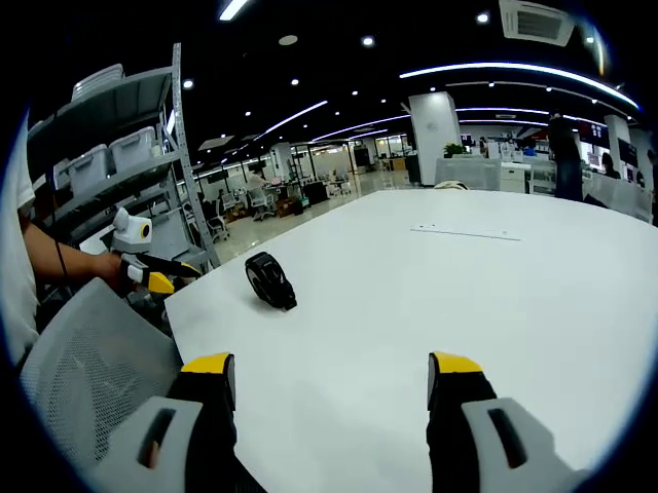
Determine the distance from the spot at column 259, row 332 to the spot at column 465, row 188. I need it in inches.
about 45.0 inches

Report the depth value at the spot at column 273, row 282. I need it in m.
about 0.339 meters

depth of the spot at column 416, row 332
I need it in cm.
about 23.9 centimeters

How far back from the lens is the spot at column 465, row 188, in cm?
about 95.6 centimeters

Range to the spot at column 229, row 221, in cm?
about 532.2 centimeters

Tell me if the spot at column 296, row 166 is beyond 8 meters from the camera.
no

